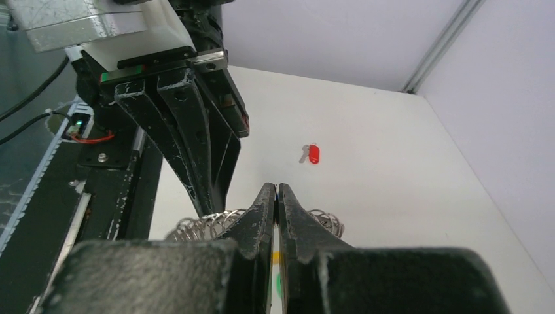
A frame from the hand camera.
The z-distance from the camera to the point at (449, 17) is 740 mm.
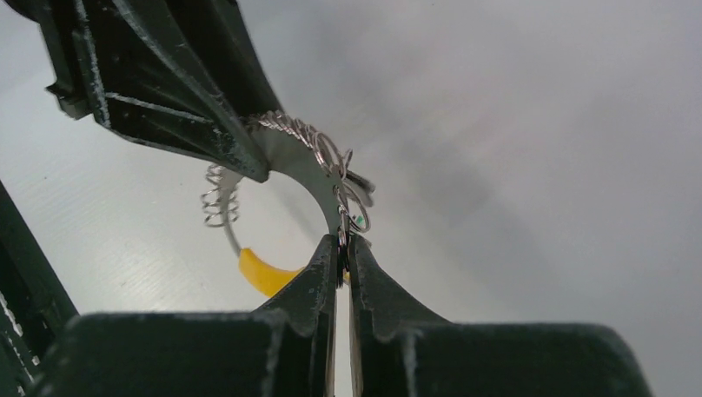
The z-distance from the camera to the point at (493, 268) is 303 mm.
